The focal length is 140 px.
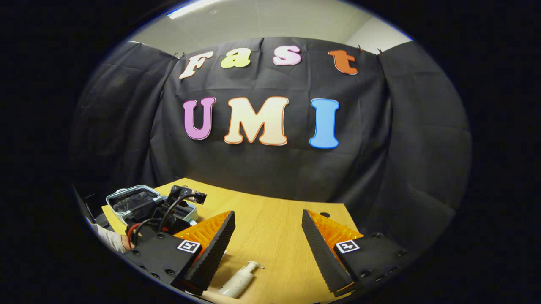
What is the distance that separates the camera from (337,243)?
6.8cm

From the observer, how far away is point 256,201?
2.334 feet

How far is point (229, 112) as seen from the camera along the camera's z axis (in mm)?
781

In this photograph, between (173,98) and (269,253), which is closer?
(269,253)

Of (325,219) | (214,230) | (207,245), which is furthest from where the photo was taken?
(325,219)

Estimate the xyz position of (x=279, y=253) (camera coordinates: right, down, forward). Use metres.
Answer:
(0.027, 0.359, 0.335)

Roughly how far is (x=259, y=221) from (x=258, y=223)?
1.7 centimetres

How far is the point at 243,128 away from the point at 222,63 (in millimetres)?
645

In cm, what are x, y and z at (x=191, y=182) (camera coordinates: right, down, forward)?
(-57.7, 21.8, 84.8)

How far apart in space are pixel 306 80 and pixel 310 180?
0.682m

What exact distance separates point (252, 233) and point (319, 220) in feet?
1.429

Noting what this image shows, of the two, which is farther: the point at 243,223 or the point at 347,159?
the point at 347,159

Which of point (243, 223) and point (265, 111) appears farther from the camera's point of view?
point (265, 111)

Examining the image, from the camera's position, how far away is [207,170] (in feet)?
2.802

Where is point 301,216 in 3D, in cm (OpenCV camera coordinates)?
(14.2, 32.3, 56.8)

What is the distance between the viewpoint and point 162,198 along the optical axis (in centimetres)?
45.9

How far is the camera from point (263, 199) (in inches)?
28.76

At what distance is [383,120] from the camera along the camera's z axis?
22.98 inches

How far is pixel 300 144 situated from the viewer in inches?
29.10

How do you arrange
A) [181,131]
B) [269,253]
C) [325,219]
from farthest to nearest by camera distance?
1. [181,131]
2. [269,253]
3. [325,219]

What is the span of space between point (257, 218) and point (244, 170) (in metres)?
0.359

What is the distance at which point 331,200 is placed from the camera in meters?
0.741

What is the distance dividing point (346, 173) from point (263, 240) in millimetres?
599
